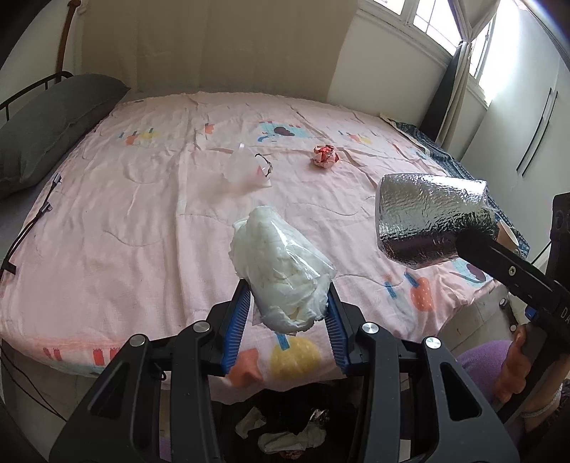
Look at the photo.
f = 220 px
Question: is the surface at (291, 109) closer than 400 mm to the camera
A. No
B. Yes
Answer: A

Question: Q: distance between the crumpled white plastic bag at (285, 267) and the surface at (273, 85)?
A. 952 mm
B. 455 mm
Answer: A

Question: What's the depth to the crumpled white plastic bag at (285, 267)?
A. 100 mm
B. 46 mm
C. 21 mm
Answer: A

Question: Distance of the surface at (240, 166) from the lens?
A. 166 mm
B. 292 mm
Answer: B

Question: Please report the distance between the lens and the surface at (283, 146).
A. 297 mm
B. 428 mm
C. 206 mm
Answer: B

